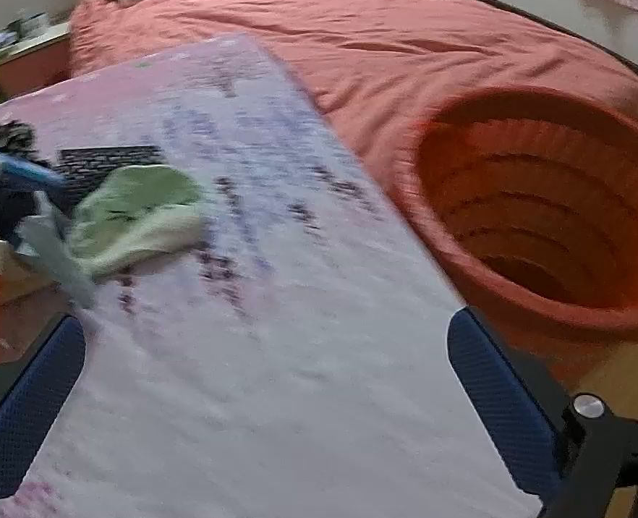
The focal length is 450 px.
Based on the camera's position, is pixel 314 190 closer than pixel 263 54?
Yes

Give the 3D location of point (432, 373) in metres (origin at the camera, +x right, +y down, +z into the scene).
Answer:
(0.054, 0.055, 0.204)

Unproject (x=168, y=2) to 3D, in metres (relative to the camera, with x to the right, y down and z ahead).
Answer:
(-0.609, -1.045, 1.545)

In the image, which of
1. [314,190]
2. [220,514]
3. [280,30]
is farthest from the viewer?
[280,30]

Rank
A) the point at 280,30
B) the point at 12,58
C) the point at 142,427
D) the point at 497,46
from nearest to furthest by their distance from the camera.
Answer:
the point at 142,427 < the point at 497,46 < the point at 280,30 < the point at 12,58

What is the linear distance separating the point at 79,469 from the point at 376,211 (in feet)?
0.732

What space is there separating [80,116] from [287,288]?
1.042 feet

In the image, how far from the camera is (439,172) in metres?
0.402

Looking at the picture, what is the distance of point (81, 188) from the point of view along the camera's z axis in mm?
287

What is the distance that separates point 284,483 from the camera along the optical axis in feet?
0.564

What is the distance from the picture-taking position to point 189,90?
41.7 centimetres

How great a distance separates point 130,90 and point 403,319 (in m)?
0.385

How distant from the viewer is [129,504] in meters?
0.163

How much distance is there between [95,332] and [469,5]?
1525mm

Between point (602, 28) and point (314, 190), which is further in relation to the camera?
point (602, 28)

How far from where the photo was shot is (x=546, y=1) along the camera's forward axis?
2146mm

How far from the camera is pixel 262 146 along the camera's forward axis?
337 millimetres

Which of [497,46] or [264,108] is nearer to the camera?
[264,108]

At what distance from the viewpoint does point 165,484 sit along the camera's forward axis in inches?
6.74

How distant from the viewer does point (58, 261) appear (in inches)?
8.08

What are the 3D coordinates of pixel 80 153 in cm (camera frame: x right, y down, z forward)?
(-18.5, -7.8, 30.5)

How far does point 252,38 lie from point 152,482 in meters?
0.500

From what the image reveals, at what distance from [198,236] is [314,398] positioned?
0.128 m
